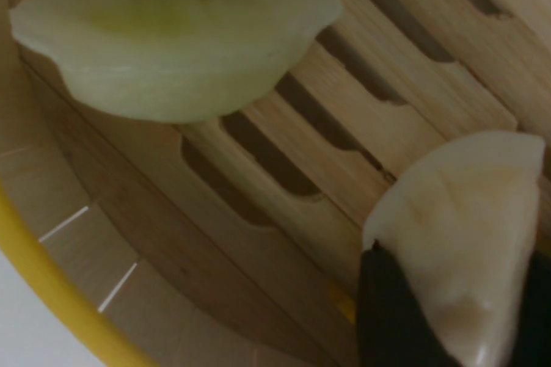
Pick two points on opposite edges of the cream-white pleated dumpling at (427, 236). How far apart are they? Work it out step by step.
Physical size ≈ 3.1 cm
Endpoints: (365, 224), (529, 257)
Apparent size = sqrt((529 - 365)^2 + (257 - 224)^2) = 167 px
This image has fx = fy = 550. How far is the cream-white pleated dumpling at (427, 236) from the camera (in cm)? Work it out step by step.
Distance = focal length * physical size / apparent size = 550 * 3.1 / 167 = 10.2 cm
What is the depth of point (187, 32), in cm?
10.5
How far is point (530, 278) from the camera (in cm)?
9.7
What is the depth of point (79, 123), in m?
0.139
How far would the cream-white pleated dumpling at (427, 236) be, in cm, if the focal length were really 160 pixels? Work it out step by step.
Distance = focal length * physical size / apparent size = 160 * 3.1 / 167 = 3.0 cm
